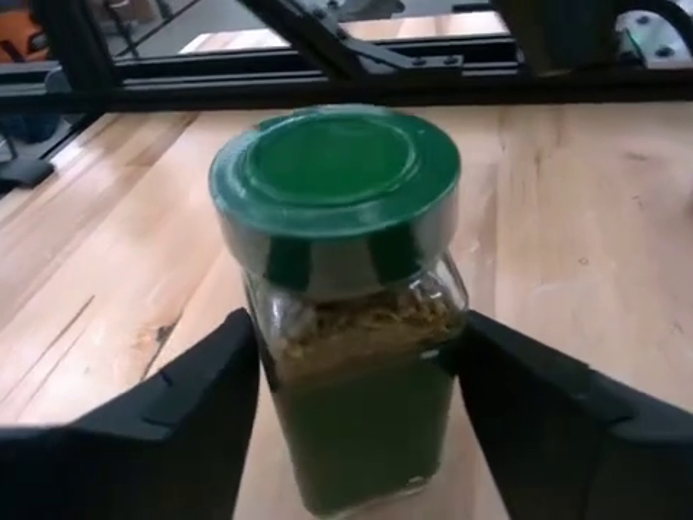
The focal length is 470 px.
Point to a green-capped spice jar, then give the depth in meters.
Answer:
(344, 289), 0.077 meters

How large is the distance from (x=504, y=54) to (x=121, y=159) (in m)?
0.28

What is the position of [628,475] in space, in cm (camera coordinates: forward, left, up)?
(5.9, -3.4, -2.6)

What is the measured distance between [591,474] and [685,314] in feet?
0.48

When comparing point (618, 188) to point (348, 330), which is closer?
point (348, 330)

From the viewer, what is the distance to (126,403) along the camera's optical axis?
0.06 meters

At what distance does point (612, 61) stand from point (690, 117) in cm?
5.3

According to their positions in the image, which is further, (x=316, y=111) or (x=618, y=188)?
(x=618, y=188)

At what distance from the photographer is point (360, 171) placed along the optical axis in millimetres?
80

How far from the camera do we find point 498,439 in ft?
0.29

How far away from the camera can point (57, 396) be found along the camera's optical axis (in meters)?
0.18

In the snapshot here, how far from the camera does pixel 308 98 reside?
1.106 feet

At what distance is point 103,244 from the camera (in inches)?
9.86

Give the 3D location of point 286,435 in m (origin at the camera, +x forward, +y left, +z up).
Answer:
(0.104, 0.014, -0.039)

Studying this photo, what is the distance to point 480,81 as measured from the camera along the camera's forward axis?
30.2 centimetres

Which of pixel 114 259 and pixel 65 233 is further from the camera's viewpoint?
pixel 65 233

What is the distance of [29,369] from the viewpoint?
192 mm

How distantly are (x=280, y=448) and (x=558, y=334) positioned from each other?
0.11 meters

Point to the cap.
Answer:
(337, 174)
